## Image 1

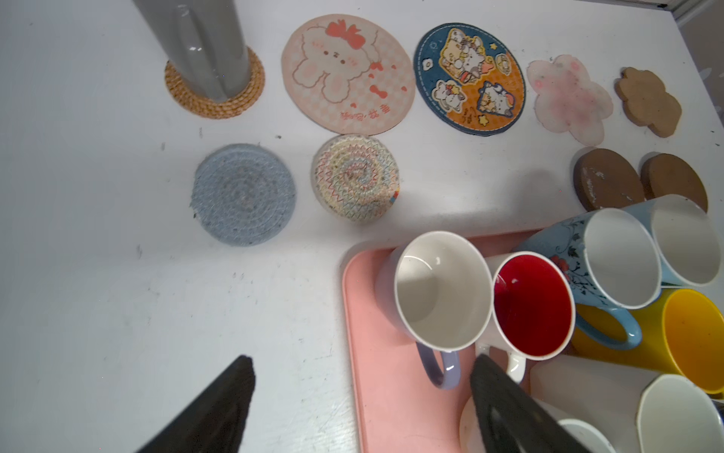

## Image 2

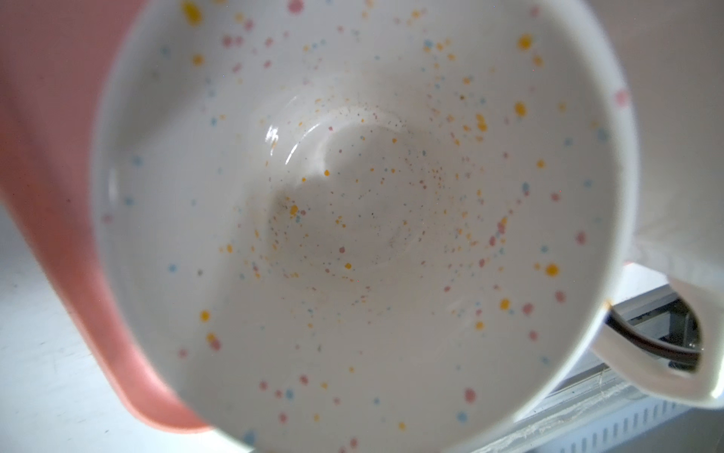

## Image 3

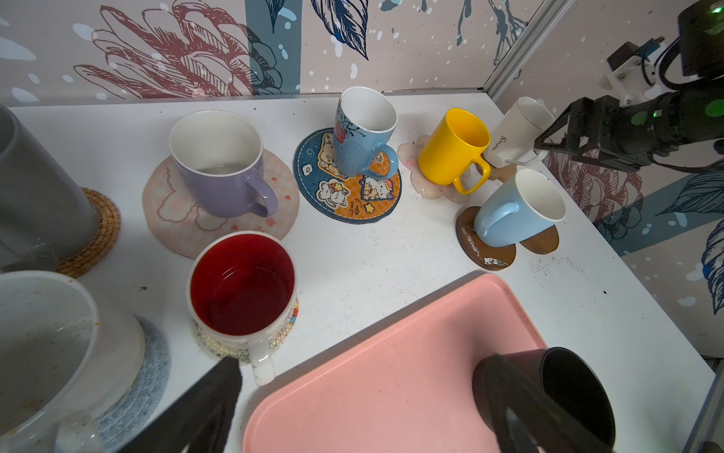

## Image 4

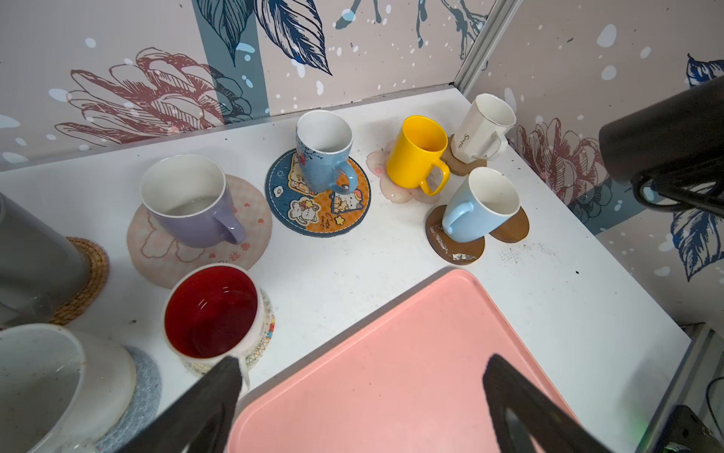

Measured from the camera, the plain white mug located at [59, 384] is 24 centimetres away.
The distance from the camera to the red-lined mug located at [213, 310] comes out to 30 centimetres.
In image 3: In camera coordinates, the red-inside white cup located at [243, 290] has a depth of 28 centimetres.
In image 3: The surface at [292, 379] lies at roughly 26 centimetres from the camera.
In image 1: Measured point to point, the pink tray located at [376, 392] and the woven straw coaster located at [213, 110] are 34 centimetres apart.
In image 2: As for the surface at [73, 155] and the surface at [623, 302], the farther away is the surface at [623, 302].
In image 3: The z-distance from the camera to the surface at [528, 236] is 36 centimetres.
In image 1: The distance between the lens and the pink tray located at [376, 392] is 26 centimetres.
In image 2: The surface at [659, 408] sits 23 centimetres from the camera.
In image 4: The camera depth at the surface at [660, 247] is 51 centimetres.
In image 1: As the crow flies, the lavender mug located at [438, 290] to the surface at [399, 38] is 34 centimetres.
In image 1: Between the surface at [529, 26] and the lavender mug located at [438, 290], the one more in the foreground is the lavender mug located at [438, 290].
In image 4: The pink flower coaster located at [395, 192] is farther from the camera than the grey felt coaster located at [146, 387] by 21 centimetres.
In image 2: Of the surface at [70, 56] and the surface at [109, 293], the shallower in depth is the surface at [70, 56].
